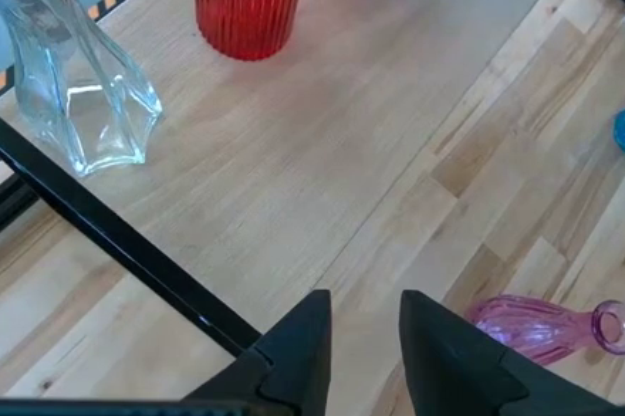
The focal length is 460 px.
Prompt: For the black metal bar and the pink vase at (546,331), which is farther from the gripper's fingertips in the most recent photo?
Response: The pink vase.

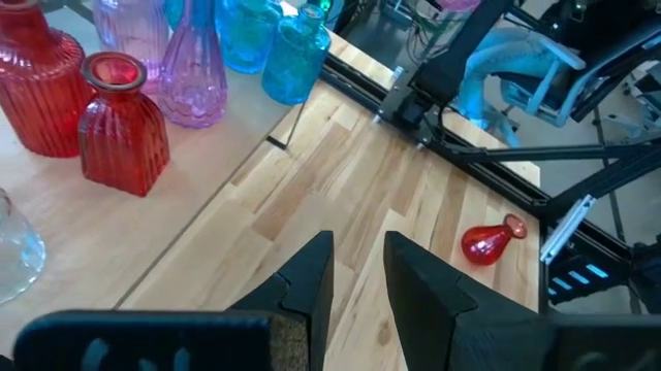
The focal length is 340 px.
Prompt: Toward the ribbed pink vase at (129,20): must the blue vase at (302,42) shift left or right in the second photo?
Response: Left.

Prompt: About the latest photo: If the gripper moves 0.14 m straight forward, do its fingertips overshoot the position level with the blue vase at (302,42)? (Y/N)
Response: N.

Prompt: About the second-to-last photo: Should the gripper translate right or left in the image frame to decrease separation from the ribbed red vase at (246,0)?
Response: Left.

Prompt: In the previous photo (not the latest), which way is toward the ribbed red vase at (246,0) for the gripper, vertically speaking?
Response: Up.

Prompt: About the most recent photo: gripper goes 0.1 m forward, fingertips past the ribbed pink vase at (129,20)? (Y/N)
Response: N.

